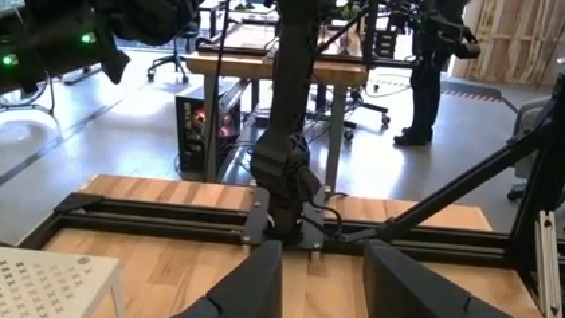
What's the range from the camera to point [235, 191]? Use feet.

2.9 feet

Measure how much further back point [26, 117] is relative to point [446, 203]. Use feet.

9.5 feet

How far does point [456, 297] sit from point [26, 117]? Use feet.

13.4 feet

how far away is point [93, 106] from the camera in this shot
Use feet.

12.6 feet

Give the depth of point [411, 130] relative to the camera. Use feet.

11.2 feet

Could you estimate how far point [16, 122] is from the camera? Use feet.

11.4 feet

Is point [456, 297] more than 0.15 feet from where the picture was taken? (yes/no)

yes

